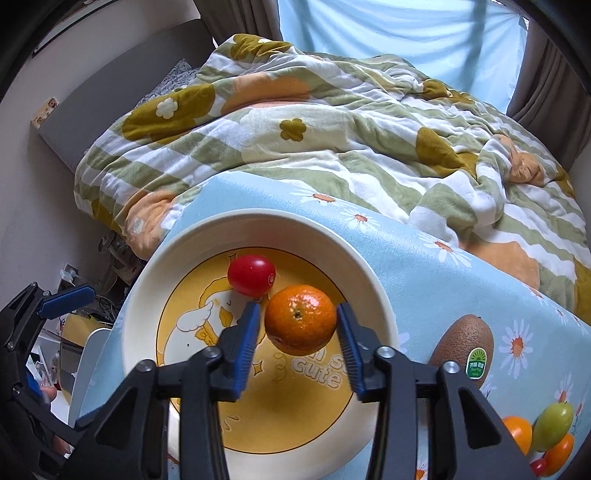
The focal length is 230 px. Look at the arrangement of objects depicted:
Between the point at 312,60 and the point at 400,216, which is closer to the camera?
the point at 400,216

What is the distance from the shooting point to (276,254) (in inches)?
6.91

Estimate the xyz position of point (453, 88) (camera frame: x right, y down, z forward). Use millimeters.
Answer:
(697, -727, 613)

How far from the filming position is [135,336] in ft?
0.46

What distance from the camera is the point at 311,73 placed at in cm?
51.2

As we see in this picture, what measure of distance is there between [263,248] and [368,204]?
255 mm

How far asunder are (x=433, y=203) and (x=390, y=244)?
0.21 m

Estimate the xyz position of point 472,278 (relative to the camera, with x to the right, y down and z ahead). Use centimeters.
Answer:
(15.5, 2.3, 15.3)

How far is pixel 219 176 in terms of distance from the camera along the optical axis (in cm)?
24.2

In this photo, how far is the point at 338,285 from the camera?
0.16m

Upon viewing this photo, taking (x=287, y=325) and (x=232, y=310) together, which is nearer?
(x=287, y=325)

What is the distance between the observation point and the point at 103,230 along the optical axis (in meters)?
0.83

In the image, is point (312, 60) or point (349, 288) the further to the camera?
point (312, 60)

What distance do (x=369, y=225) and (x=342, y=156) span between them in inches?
13.71

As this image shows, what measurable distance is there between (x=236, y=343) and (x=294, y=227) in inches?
3.79

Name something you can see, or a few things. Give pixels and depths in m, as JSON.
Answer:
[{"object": "kiwi", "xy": [464, 347], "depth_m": 0.105}, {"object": "mandarin", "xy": [300, 318], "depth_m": 0.096}, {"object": "rumpled flowered blanket", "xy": [332, 129], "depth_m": 0.475}, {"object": "red cherry tomato", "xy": [251, 275], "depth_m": 0.150}]

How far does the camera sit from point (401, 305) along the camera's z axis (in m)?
0.16

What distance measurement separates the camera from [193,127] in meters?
0.58
